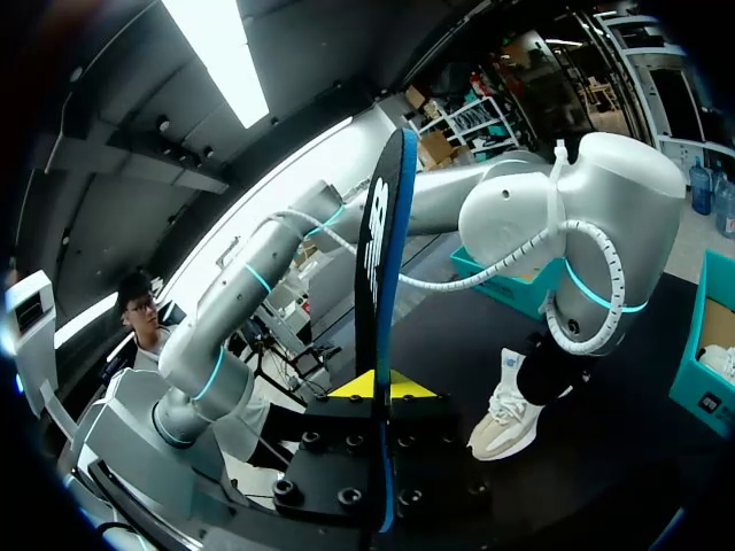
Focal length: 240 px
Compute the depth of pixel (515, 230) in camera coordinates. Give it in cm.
17.5 cm.
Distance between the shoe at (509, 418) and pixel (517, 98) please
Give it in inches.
138.1 in.
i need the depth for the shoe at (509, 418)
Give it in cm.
31.0 cm.
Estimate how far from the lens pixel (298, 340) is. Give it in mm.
2119 mm.
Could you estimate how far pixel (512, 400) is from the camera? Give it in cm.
31.6 cm.
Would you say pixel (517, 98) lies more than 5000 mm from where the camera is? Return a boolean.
False
